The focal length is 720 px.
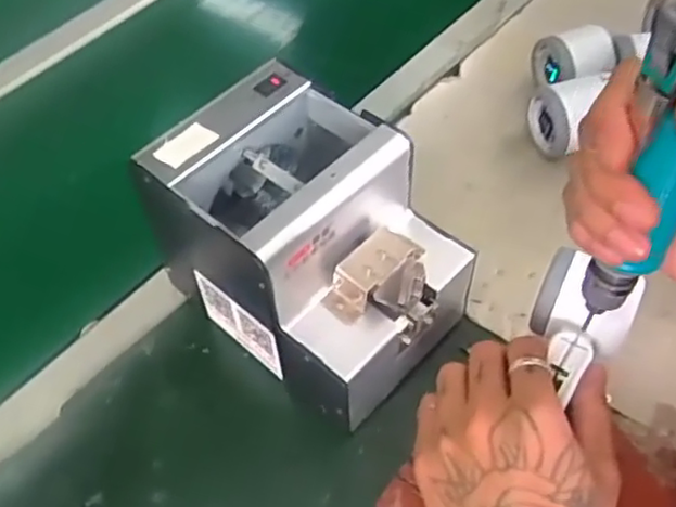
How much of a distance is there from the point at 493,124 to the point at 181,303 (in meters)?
0.314

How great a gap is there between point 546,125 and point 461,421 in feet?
1.037

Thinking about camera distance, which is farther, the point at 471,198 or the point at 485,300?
the point at 471,198

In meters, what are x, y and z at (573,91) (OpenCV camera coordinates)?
(0.189, -0.131, 0.584)

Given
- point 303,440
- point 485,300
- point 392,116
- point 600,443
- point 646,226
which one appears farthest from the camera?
point 392,116

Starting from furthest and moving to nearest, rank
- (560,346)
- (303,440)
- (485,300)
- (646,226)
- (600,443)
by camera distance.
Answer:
(485,300)
(303,440)
(560,346)
(600,443)
(646,226)

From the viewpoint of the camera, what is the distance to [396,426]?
47.5 cm

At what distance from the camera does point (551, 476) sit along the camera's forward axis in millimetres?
342

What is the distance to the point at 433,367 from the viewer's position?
491 mm

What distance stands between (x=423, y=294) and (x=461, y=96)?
0.277 m

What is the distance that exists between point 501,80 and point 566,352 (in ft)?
1.071

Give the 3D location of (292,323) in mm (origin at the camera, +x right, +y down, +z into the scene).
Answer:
(-27, 42, 428)

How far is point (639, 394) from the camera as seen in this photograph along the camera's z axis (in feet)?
1.563

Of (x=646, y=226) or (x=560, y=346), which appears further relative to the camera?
(x=560, y=346)

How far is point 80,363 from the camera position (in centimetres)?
50.7

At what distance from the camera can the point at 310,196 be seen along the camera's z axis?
41.0 cm

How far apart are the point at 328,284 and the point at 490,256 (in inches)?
6.44

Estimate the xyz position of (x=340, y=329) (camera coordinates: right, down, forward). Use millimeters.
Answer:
(1, 45, 429)

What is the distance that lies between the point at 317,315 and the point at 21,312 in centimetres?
32.0

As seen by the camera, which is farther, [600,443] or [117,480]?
[117,480]

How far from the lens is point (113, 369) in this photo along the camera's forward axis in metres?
0.491

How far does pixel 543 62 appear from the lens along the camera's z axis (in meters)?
0.642

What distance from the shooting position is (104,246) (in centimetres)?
63.8
